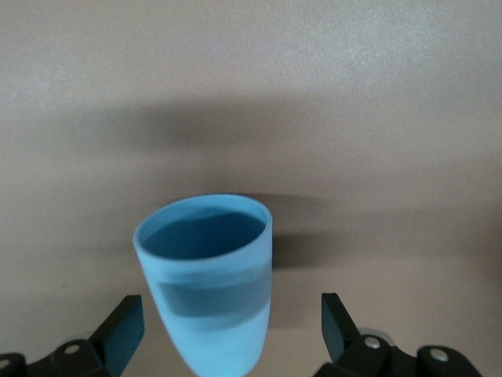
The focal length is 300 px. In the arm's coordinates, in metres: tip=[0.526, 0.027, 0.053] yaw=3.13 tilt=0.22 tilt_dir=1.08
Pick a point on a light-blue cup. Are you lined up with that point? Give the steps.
Light-blue cup: at (205, 247)
Where the gripper would land: (232, 300)
Error right in the picture: about -0.027 m
Error up in the picture: about 0.004 m
Picture right, in the arm's axes = (cos(yaw), sin(yaw)) = (cos(3.13), sin(3.13)) = (-1.000, 0.012)
Picture up, in the arm's axes = (-sin(yaw), cos(yaw)) = (-0.012, -1.000)
Move = error right * picture right + error up * picture up = -0.027 * (-1.000, 0.012) + 0.004 * (-0.012, -1.000) = (0.027, -0.004) m
New position = tip + move = (0.526, 0.027) + (0.027, -0.004) = (0.553, 0.023) m
Distance to move = sqrt(0.027^2 + (-0.004)^2) = 0.027 m
Lined up (within 0.02 m)? 0.027 >= 0.02, so no
